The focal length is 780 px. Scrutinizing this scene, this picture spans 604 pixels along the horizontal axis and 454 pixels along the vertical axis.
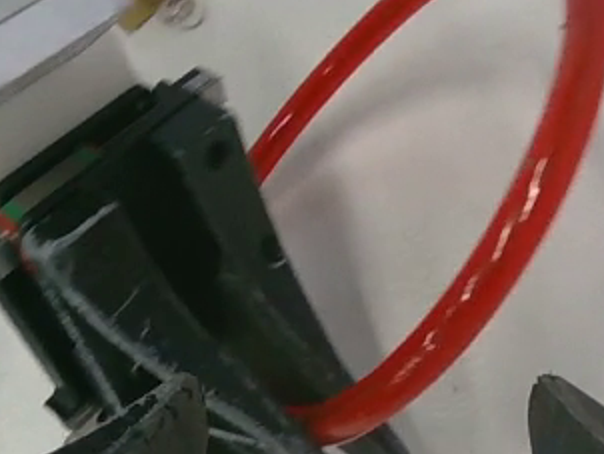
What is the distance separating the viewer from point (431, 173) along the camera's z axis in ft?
1.07

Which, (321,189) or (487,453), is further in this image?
(321,189)

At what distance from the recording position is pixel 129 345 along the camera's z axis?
197 mm

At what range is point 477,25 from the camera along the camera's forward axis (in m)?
0.35

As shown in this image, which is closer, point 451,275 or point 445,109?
point 451,275

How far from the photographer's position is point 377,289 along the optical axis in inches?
12.17

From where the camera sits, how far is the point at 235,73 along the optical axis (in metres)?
0.39

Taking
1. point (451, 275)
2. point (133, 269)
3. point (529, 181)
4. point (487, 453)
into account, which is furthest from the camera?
point (451, 275)

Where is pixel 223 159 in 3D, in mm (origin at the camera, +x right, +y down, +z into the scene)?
(-20, -17, 207)

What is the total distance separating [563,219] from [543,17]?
0.10 meters

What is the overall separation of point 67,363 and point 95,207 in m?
0.07

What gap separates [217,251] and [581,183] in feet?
0.53

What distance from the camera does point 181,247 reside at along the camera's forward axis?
0.22m

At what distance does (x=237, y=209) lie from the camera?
8.35 inches

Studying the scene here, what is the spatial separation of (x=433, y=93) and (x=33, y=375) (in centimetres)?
21.5

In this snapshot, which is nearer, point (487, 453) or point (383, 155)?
point (487, 453)

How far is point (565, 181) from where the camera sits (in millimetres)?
171

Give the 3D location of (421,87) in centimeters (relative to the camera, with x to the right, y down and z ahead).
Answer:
(5.3, -6.1, 34.7)

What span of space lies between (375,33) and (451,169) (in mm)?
63

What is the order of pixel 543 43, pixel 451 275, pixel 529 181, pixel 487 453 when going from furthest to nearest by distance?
pixel 543 43 → pixel 451 275 → pixel 487 453 → pixel 529 181

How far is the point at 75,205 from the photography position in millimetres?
189

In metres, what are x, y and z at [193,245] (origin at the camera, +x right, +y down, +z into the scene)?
(-0.029, 0.005, 0.215)

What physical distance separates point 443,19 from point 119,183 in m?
0.21
